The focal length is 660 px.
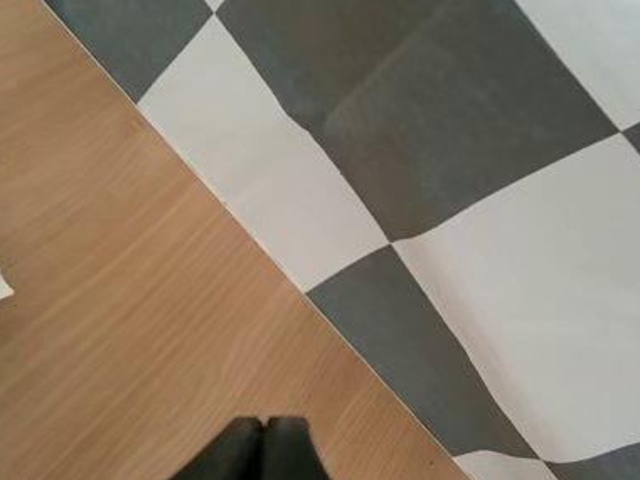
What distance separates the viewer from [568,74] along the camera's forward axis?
23.1 centimetres

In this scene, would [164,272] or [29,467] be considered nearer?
[29,467]

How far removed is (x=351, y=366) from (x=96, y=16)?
257mm

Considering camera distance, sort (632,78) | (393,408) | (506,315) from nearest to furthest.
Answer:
(632,78) < (506,315) < (393,408)

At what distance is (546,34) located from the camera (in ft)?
0.745

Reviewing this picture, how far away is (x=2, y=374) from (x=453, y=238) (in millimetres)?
216

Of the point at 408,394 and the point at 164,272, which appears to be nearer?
the point at 164,272

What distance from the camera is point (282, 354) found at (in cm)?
38.6

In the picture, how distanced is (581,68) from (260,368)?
23.4cm

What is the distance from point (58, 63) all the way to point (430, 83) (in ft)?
0.718

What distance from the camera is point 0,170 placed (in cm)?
32.7

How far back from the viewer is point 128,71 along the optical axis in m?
0.387

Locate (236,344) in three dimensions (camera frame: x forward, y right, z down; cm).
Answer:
(36.9, -4.7, 5.9)

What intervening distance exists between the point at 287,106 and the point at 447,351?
165mm

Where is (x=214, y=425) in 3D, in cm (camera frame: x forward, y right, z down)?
(33.9, -5.5, 9.7)

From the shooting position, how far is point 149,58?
0.378 metres

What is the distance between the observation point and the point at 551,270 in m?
0.293

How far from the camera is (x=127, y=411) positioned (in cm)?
31.4

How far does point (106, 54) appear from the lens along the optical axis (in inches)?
15.21

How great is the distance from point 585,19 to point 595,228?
0.292 ft

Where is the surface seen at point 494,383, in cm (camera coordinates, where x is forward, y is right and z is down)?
(36.2, 9.9, 8.1)

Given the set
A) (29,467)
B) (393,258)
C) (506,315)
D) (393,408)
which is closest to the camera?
(29,467)

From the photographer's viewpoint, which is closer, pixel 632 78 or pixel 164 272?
pixel 632 78
